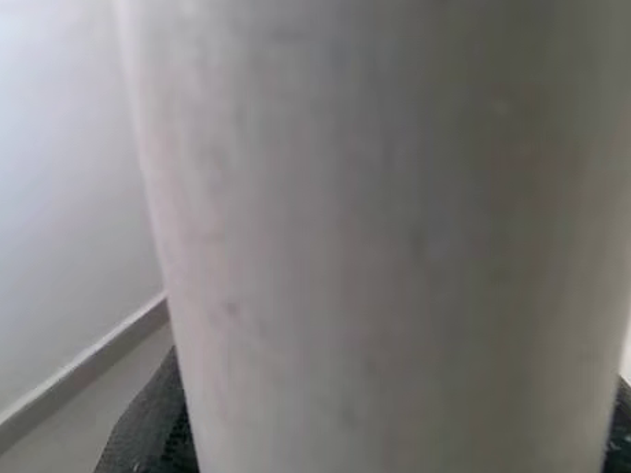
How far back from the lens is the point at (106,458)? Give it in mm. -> 67 mm.
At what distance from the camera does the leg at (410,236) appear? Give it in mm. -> 48 mm.
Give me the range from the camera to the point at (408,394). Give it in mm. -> 53 mm.
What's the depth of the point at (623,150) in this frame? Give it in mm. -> 48 mm.
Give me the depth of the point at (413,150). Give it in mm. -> 45 mm.
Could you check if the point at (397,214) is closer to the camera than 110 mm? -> Yes.
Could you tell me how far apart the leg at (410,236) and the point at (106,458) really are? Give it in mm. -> 46 mm.
